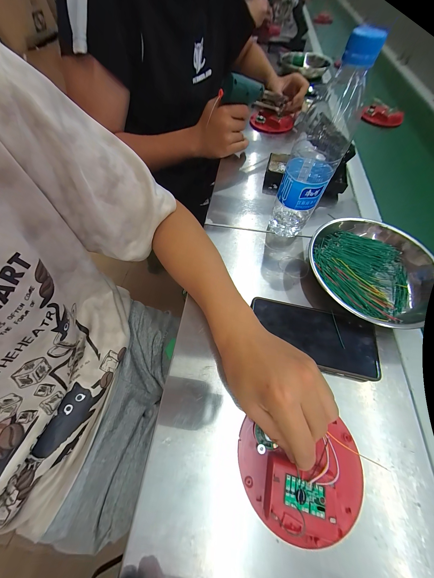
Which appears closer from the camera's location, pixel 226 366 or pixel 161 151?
pixel 226 366

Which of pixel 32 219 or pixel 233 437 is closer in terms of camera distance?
pixel 32 219

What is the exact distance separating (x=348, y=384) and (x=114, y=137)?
412 millimetres

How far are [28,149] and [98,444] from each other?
0.369 meters

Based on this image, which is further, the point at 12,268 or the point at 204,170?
the point at 204,170

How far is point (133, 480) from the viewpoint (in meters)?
0.279

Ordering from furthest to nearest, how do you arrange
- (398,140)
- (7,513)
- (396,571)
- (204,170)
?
1. (398,140)
2. (204,170)
3. (7,513)
4. (396,571)

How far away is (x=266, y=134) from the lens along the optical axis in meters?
0.549

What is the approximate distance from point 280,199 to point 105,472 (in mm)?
476

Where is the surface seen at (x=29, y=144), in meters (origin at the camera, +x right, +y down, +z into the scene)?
(-0.152, -0.118, 0.158)

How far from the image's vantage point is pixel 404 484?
19.9 centimetres

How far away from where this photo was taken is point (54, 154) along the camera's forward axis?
6.84 inches

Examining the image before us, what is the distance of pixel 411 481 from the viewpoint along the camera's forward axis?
0.657ft

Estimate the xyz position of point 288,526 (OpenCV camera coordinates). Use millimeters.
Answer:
(61, 204, 167)

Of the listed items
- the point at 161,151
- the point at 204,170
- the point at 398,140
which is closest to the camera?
the point at 161,151

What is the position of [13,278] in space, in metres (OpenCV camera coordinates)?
(-0.181, -0.009, 0.173)

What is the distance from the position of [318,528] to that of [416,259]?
343mm

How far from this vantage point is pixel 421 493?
0.196m

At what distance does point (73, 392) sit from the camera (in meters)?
0.270

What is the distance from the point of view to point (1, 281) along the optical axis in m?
0.164

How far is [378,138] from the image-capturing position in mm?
720

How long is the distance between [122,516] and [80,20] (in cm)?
77.4

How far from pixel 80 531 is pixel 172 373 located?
278 mm
